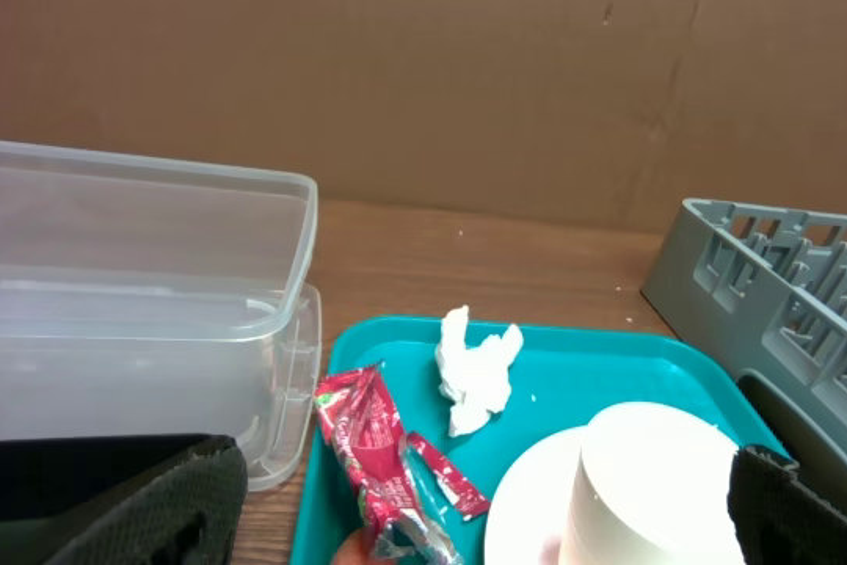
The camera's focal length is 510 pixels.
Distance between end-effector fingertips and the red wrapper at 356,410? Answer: 20.3 cm
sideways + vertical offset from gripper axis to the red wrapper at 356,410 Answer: left: 7.3 cm, then down: 11.4 cm
